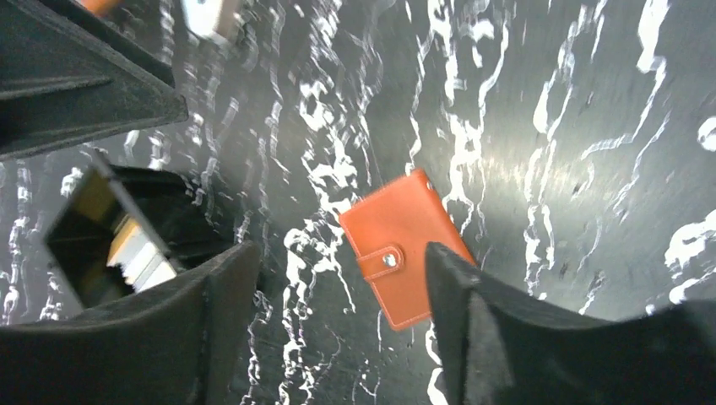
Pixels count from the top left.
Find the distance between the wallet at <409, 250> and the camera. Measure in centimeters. The depth is 27.8 centimeters.
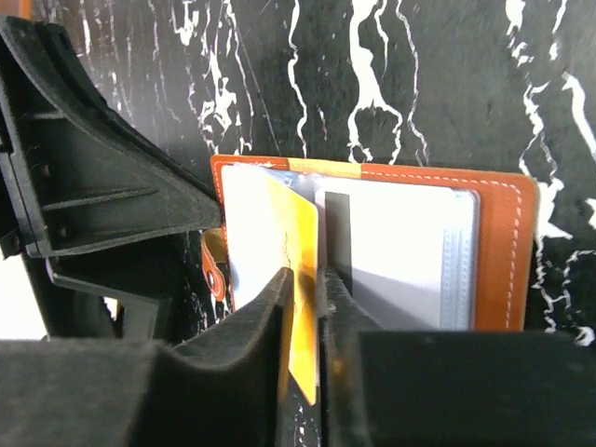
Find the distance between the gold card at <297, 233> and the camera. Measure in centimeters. The depth is 15.6 centimeters.
